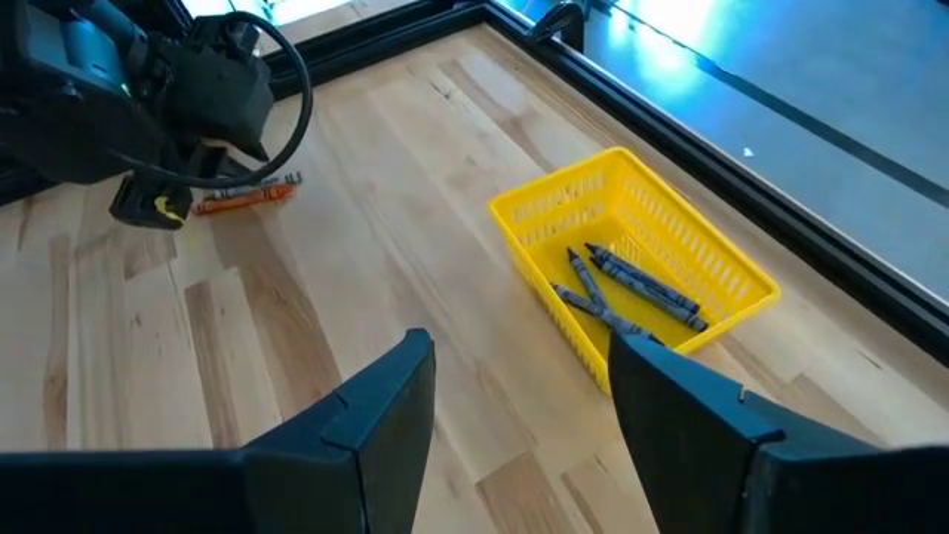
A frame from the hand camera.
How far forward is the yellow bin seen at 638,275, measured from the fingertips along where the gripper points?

8.6 in

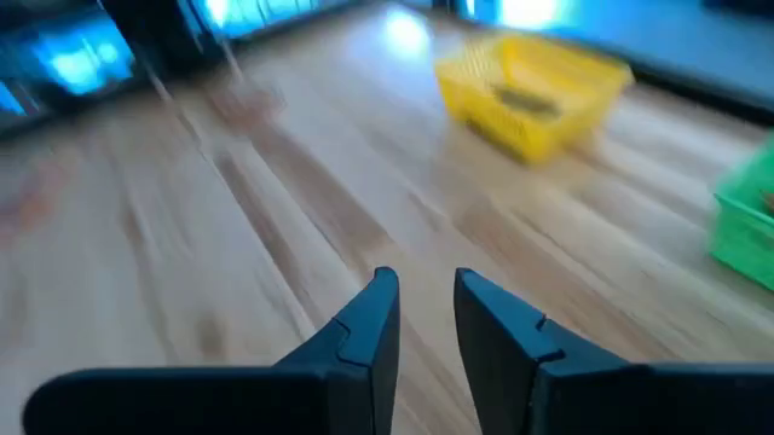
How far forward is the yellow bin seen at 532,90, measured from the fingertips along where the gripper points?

13.9 in

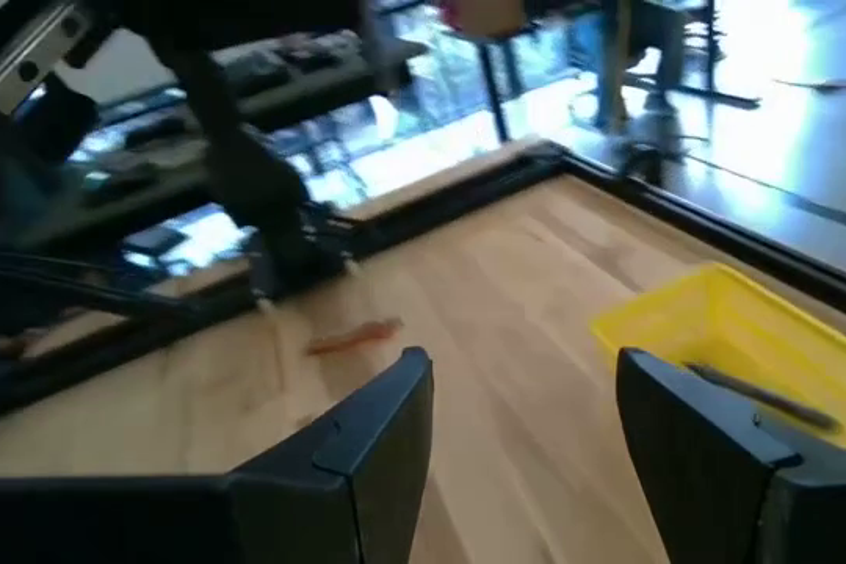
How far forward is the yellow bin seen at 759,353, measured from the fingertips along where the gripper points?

8.5 in

